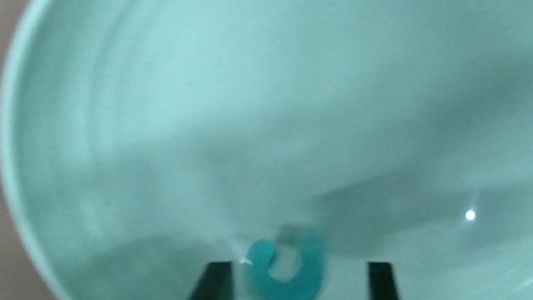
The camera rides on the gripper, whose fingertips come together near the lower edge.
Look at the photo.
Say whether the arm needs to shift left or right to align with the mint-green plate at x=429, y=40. right
